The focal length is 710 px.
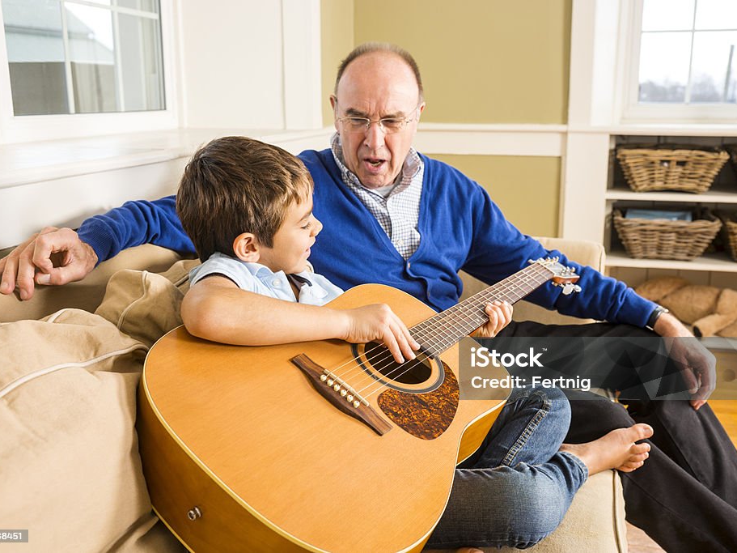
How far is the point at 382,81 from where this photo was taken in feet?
5.33

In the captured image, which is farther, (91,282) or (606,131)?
(606,131)

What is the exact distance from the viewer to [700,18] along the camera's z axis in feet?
10.4

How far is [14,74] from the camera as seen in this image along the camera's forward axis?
1737 millimetres

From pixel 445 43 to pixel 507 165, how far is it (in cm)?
60

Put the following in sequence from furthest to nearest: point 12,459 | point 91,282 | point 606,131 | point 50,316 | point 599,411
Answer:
point 606,131
point 599,411
point 91,282
point 50,316
point 12,459

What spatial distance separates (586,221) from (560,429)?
189 centimetres

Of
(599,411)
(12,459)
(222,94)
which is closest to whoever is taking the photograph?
(12,459)

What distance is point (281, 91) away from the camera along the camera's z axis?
97.4 inches

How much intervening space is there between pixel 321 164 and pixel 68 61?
32.4 inches

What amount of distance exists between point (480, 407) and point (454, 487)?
0.14m

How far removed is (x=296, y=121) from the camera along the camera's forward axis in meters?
2.50

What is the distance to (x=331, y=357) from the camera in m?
1.12

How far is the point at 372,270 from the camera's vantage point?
5.34 feet

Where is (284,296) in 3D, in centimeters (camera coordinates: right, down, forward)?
(-15, 4, 123)

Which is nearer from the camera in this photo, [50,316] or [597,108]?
[50,316]

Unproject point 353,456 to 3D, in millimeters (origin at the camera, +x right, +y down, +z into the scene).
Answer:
(-21, 241, 952)

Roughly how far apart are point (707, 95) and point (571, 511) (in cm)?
265

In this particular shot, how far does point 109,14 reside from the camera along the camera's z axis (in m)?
2.16

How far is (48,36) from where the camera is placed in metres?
1.86

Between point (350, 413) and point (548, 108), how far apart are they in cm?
234

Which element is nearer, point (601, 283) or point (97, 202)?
point (97, 202)

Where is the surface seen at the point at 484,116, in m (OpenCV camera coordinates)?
(0.51, -0.70, 3.10)
